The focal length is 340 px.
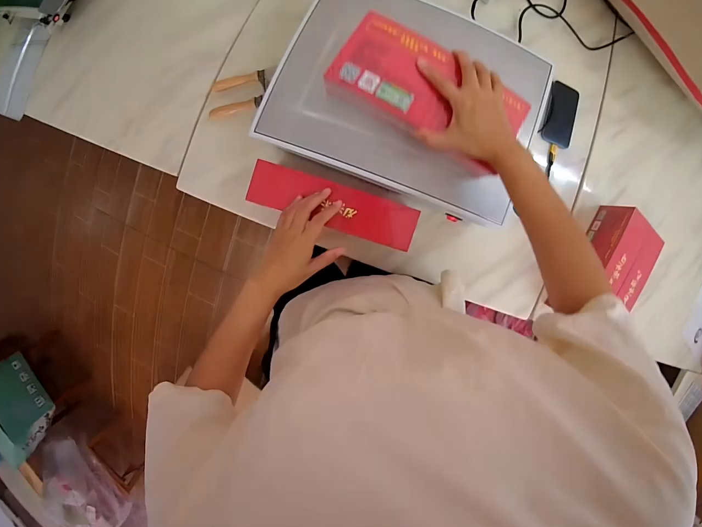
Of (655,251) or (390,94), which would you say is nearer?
(390,94)

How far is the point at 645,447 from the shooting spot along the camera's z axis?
12.7 centimetres

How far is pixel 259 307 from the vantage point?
42.8 centimetres

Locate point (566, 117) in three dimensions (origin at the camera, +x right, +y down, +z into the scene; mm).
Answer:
(439, -301, 549)

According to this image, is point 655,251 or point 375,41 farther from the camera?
point 655,251

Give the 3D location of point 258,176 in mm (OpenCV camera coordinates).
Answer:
(-141, -127, 486)

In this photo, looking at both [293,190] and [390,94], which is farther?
[293,190]

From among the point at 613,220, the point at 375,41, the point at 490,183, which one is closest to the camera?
the point at 375,41

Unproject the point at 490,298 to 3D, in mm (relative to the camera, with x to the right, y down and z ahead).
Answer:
(280, 74, 642)

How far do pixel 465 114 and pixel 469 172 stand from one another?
0.121 m

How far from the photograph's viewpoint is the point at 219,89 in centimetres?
55.3

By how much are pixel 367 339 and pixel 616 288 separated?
20.81 inches

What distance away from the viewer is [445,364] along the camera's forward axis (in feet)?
0.820

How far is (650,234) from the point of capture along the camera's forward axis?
0.485 meters

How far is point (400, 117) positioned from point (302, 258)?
0.223 m

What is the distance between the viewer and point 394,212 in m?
0.496

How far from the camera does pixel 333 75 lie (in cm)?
38.1

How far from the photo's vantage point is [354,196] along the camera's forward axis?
1.616ft

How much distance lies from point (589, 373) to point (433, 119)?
336 mm

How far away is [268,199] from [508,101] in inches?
14.61

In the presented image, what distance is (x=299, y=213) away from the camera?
0.454 m

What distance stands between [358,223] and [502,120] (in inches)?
9.82

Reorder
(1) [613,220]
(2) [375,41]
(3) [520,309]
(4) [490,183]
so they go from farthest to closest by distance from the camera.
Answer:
(3) [520,309]
(1) [613,220]
(4) [490,183]
(2) [375,41]
